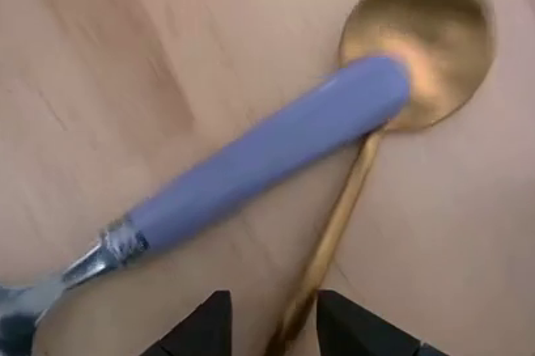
Query: Estimate depth: the pale blue handle. Roughly is fine.
Result: 12 cm
Query: Need the pale blue handle's length. Roughly is fine.
Result: 9 cm
Query: Planning a pinch grasp: is the pale blue handle narrower than the 3.7 cm finger gap? (Y/N)
Result: Y
Query: Using depth, how far is the gold spoon at pixel column 428, row 29 from the pale blue handle at pixel column 361, row 98? Roughly is fine.
Result: 3 cm
